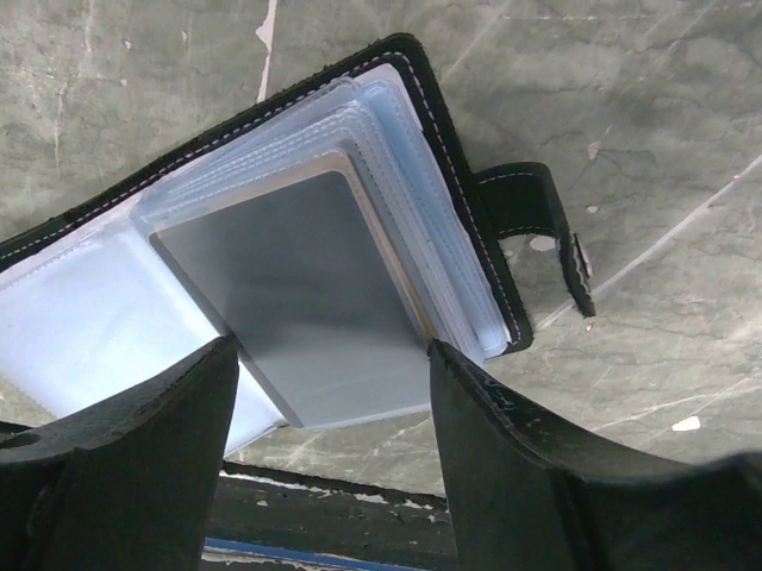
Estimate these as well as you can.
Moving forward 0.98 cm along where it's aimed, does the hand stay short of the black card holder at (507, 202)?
Yep.
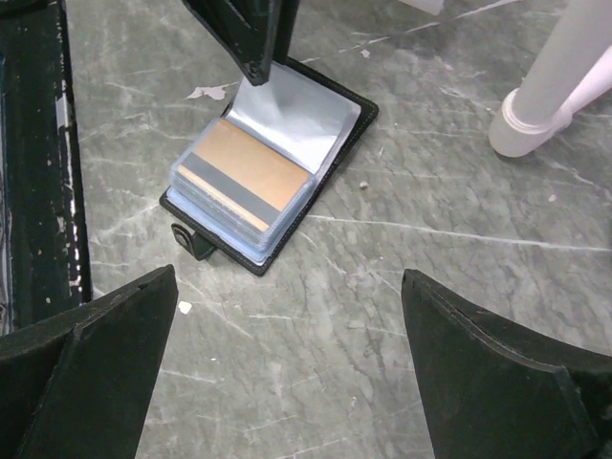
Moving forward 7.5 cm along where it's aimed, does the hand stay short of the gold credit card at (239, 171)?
Yep.
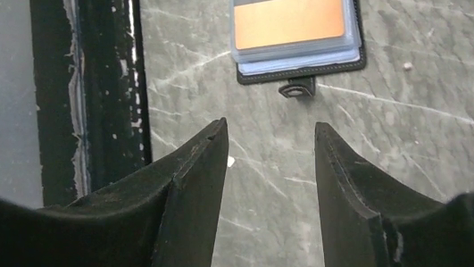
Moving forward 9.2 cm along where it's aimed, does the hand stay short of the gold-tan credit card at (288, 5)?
Yep.
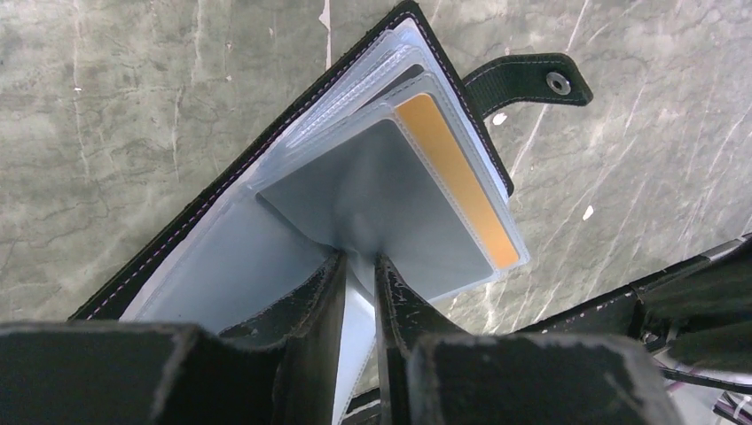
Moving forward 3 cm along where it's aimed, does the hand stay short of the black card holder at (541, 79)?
Yep.
